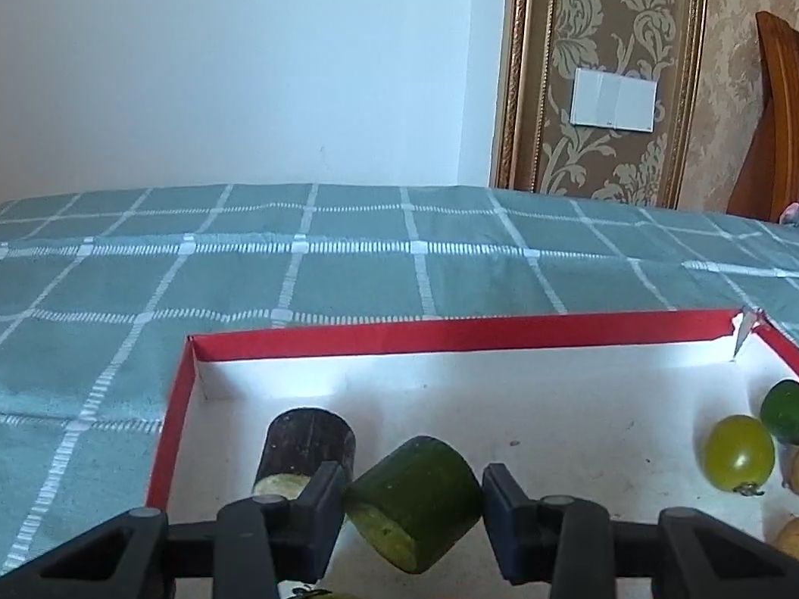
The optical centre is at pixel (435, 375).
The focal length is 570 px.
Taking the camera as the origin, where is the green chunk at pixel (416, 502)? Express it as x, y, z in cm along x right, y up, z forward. [0.0, -4.0, 13.2]
